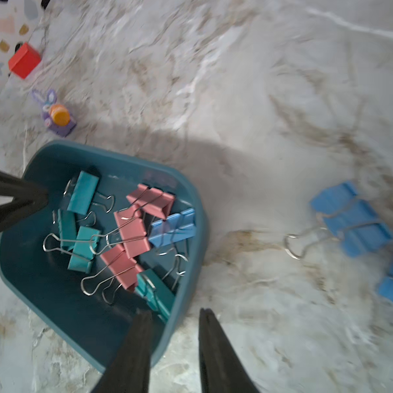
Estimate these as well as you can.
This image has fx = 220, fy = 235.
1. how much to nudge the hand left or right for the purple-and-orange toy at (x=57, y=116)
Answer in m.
0.180 left
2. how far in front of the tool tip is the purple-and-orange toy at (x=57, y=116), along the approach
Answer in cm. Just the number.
28.1
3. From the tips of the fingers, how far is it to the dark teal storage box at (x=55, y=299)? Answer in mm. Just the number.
207
